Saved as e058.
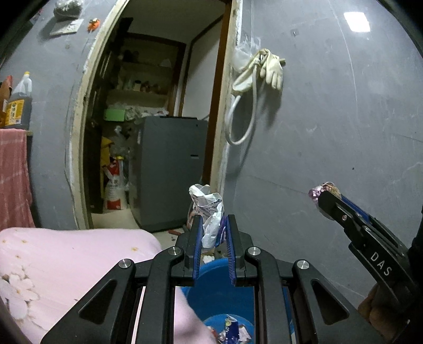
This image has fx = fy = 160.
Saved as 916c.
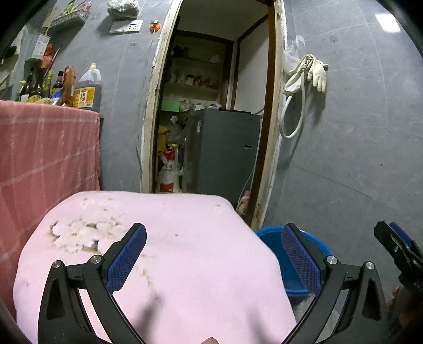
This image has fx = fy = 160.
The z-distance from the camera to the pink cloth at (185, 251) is 22.7 cm.
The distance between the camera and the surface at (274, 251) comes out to 50.1 cm.
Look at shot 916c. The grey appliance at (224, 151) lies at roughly 123.1 cm from the camera.
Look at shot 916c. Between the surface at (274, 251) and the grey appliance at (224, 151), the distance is 87.4 cm.
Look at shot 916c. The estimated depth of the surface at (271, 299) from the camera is 16.1 cm.
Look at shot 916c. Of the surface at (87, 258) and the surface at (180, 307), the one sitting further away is the surface at (87, 258).
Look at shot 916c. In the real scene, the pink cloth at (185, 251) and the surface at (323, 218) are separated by 76.9 cm, point to point.
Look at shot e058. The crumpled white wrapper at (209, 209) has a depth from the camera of 12.3 cm.
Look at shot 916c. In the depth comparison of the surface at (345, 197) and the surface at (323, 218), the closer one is the surface at (345, 197).
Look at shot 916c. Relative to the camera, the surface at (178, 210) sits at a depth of 36.4 cm.
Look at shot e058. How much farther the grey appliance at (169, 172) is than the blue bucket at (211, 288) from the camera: 72.6 cm.
